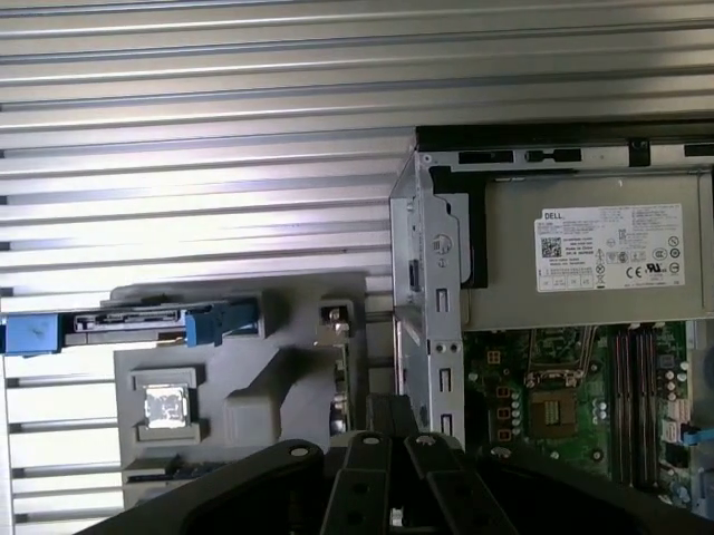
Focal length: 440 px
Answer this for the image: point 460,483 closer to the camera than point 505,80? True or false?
True.
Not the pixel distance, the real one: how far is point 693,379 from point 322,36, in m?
0.442
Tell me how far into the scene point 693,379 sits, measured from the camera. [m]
0.385
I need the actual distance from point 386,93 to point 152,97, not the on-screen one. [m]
0.202
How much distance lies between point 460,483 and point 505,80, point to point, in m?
0.372
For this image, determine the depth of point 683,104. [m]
0.379
